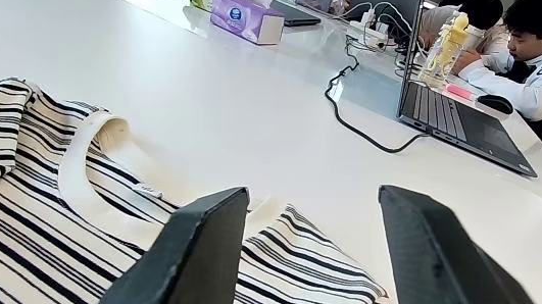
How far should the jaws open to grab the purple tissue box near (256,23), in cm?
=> about 6.9 cm
